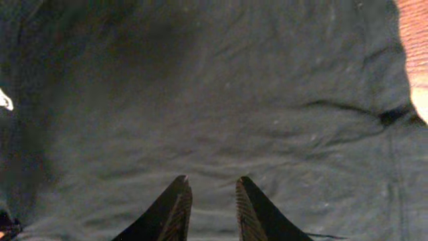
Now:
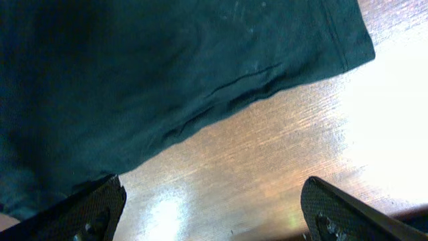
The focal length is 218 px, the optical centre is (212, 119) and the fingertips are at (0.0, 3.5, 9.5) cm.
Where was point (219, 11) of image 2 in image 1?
[301, 177]
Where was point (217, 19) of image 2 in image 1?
[296, 181]
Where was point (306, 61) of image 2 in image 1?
out of view
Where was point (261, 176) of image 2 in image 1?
out of view
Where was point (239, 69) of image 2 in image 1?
[303, 226]
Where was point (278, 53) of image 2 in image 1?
[345, 230]
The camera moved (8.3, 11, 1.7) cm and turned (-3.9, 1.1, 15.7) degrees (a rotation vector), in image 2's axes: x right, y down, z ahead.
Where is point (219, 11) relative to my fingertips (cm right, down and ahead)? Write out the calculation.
Same point in image 1: (301, 177)
Lens distortion: small
With the camera's turn undone = (301, 177) rotated by (3.9, -1.1, -15.7) degrees = (305, 136)
Disparity in y = 136 − 11 = 125 px
Pixels from centre = 136 − 119 = 17 px
Depth = (focal length × move down − pixels from centre × move ahead) / disparity = (218 × 11 − 17 × 1.7) / 125 = (2398 − 28.9) / 125 = 2369.1 / 125 = 19.0 cm
Right of the camera = (x − centre x) × depth / focal length = (219 − 212) × 19.0 / 218 = 0.6 cm
Down from the camera = (y − centre y) × depth / focal length = (11 − 119) × 19.0 / 218 = -9.4 cm
From the fingertips = (right, down, depth) − fingertips = (0.6, -9.4, 19.0) − (0.0, 3.5, 9.5) = (0.6, -12.9, 9.5) cm
Between the fingers? no
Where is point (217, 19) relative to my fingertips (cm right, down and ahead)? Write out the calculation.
Same point in image 1: (296, 181)
Lens distortion: small
With the camera's turn undone = (296, 181) rotated by (3.9, -1.1, -15.7) degrees = (302, 141)
Disparity in y = 141 − 19 = 122 px
Pixels from centre = 141 − 119 = 22 px
Depth = (focal length × move down − pixels from centre × move ahead) / disparity = (218 × 11 − 22 × 1.7) / 122 = (2398 − 37.4) / 122 = 2360.6 / 122 = 19.3 cm
Right of the camera ≈ 0.5 cm
Down from the camera ≈ -9.0 cm
From the fingertips = (right, down, depth) − fingertips = (0.5, -9.0, 19.3) − (0.0, 3.5, 9.5) = (0.5, -12.5, 9.8) cm
Between the fingers? no
